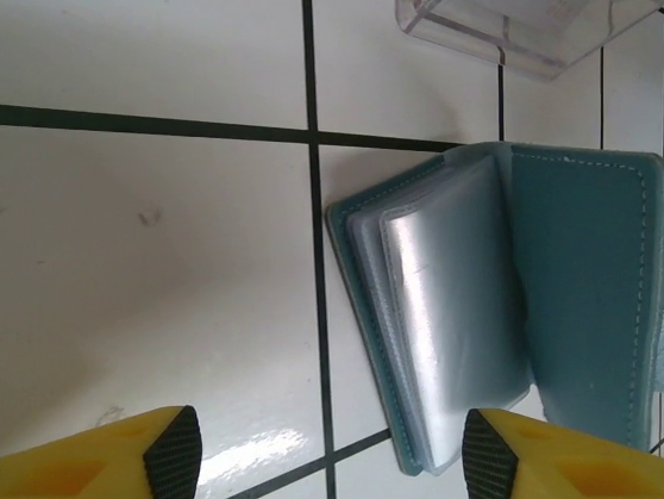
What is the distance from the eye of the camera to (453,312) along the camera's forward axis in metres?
0.153

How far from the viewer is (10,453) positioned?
0.094 metres

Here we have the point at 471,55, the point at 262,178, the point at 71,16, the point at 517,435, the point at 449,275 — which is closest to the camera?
the point at 517,435

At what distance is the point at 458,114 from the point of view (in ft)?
0.597

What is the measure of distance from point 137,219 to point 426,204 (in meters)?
0.080

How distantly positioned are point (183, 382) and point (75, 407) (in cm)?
2.5

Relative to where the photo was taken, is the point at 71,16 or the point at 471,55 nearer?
the point at 71,16

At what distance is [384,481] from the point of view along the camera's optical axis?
16.3 centimetres

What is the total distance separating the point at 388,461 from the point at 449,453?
22mm

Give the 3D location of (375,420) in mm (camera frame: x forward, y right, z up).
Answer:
(159, 15, -58)

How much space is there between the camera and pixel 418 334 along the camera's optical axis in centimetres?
14.6

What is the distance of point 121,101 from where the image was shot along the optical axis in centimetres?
10.6

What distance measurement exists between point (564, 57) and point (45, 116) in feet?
0.703

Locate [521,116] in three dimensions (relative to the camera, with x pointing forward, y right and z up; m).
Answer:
(0.210, 0.084, 0.059)

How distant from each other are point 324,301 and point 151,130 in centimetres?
6.8

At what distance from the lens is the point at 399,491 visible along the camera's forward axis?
6.59 inches

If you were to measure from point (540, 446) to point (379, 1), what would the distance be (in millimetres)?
139

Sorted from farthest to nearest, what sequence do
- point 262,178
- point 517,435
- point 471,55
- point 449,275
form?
point 471,55, point 449,275, point 262,178, point 517,435

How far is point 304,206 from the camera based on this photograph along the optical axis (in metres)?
0.138

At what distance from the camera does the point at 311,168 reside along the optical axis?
0.458 ft

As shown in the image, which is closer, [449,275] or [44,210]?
[44,210]

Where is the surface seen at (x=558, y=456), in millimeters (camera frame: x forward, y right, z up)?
(70, 34, -31)

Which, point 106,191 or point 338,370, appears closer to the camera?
point 106,191
